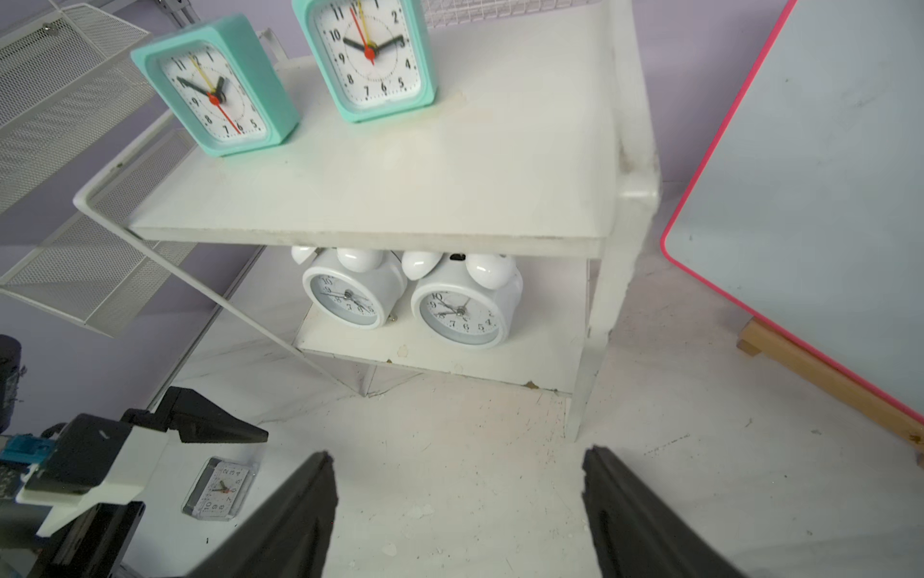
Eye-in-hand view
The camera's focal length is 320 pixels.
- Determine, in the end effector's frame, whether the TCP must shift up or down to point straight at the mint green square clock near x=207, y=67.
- up
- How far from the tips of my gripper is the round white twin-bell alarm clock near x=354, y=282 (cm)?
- around 19.4 cm
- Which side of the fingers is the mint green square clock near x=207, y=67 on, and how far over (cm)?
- 14.4 cm left
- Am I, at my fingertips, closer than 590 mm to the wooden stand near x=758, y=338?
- yes
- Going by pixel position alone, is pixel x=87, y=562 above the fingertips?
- no
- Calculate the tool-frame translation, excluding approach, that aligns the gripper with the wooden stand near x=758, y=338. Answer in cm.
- 32.3 cm right, then 11.8 cm down
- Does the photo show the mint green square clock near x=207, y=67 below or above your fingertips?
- above
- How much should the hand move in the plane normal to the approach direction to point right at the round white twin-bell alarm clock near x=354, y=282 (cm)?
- 8.5 cm left, then 2.9 cm down
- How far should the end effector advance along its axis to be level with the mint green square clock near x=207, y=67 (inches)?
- around 6.0 in
